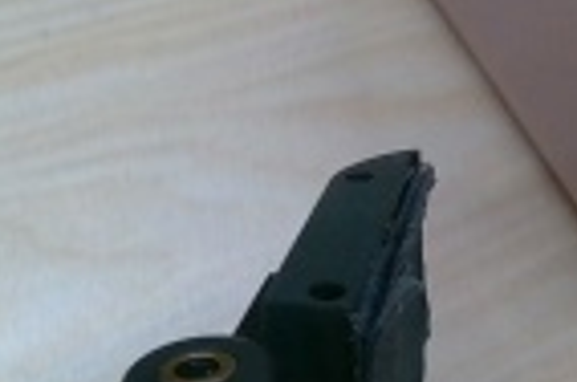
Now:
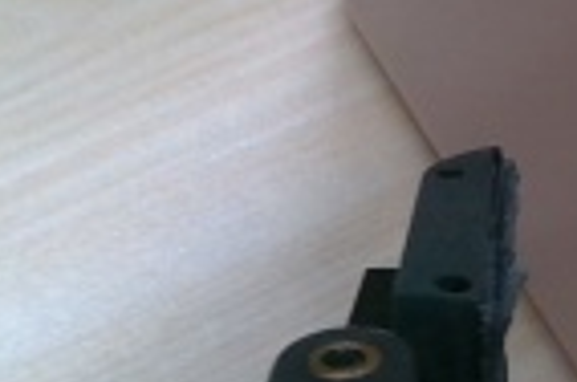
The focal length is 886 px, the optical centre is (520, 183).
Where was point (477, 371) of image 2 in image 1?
on the gripper
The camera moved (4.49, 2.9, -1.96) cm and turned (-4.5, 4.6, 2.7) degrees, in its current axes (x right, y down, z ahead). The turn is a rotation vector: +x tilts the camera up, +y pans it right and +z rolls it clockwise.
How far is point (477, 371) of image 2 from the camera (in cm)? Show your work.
Same point in image 1: it moves with the camera, so can't triangulate
Depth by eye ≈ 7.9 cm
